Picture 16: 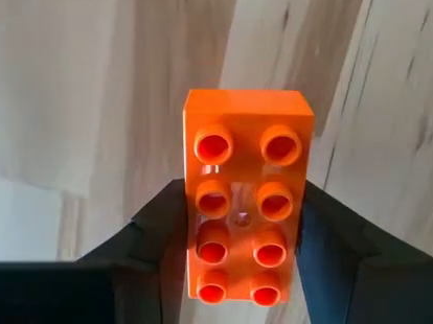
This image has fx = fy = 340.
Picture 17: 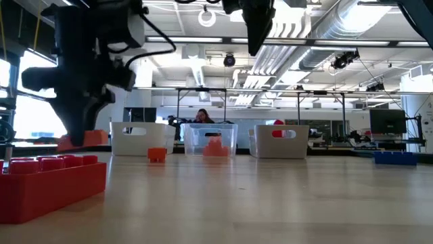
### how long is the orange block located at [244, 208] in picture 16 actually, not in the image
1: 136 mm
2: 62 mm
2

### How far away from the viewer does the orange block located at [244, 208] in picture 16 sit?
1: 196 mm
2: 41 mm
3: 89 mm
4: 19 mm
3

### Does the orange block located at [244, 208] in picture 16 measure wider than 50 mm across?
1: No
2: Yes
1

